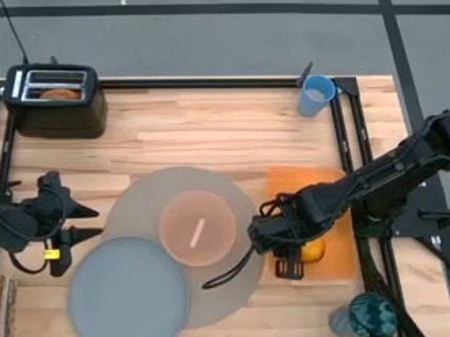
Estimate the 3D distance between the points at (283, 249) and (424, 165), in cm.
33.9
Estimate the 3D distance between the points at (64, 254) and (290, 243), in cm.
45.5
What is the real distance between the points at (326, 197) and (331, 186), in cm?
2.0
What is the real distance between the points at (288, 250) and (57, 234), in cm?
46.8
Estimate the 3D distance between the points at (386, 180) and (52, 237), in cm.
54.7
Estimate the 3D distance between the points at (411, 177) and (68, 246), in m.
0.63
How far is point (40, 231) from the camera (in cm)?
70.2
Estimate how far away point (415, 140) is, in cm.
67.0
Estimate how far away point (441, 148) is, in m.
0.71
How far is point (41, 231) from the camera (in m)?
0.70
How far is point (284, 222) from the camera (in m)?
0.79
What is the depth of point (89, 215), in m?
0.79
